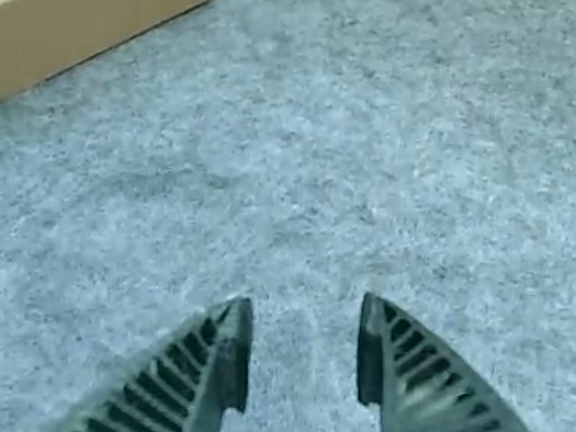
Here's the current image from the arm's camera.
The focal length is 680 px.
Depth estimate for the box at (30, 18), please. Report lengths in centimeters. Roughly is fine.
Approx. 24 cm.
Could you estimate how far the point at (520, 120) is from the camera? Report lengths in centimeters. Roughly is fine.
Approx. 24 cm.
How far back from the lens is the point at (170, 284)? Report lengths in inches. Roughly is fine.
Approx. 8 in.
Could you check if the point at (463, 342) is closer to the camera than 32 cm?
Yes.
